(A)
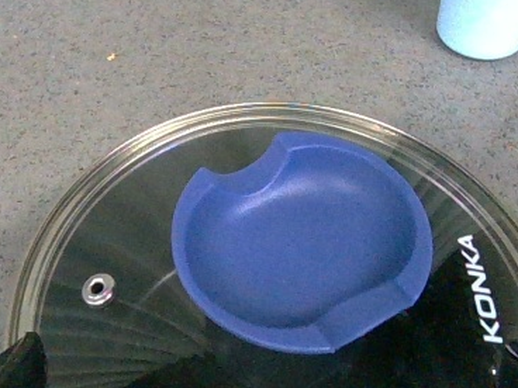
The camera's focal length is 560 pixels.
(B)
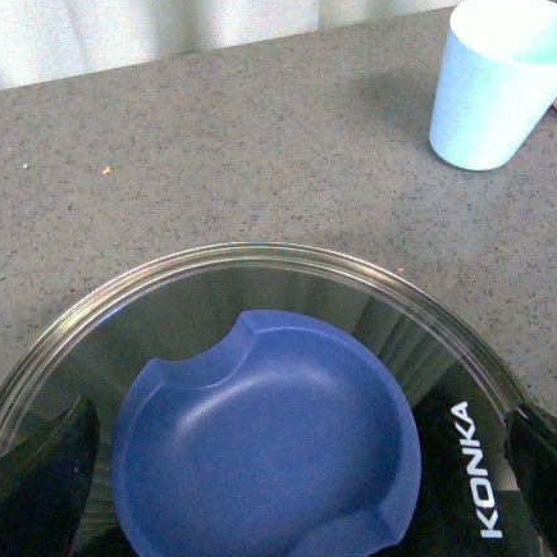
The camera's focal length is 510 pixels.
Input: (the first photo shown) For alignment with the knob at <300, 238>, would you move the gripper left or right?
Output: Should be right.
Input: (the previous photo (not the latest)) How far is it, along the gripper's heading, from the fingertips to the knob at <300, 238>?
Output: I'd say 4.1 cm.
